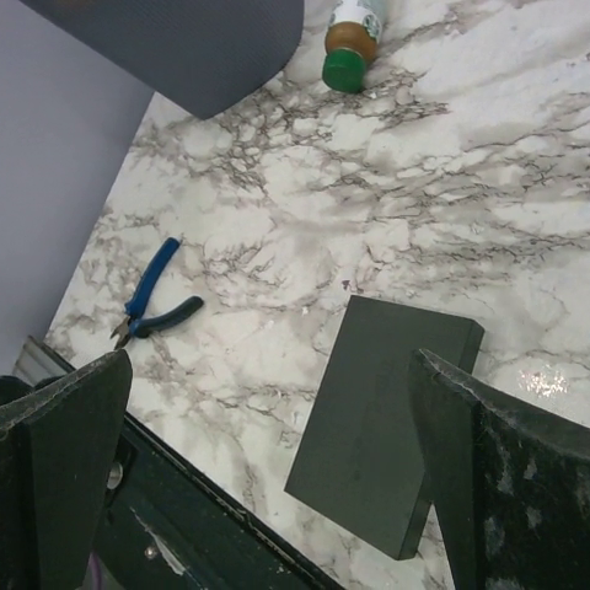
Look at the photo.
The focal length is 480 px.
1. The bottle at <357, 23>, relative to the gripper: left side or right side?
right
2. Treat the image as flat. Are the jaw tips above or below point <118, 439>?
above
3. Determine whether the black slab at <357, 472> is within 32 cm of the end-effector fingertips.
yep
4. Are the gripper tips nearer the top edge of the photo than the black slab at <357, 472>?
yep
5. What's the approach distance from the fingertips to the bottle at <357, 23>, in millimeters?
405 mm
